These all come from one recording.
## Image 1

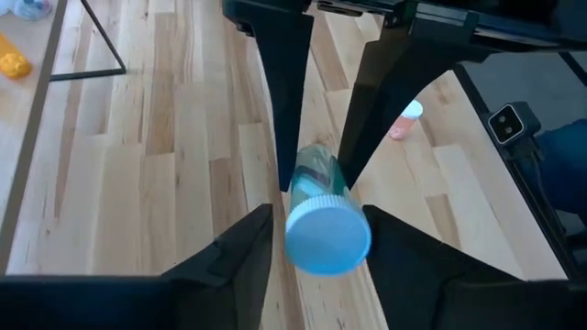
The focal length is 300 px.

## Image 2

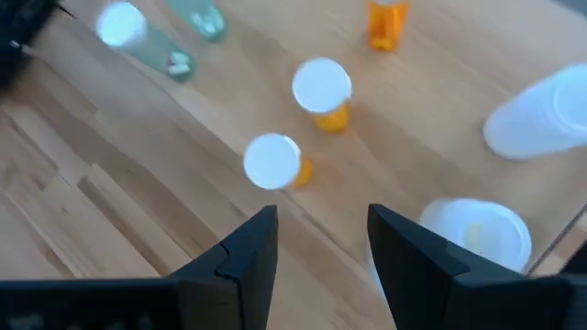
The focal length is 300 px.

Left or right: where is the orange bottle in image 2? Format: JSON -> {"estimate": "right"}
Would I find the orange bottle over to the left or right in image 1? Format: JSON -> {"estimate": "left"}
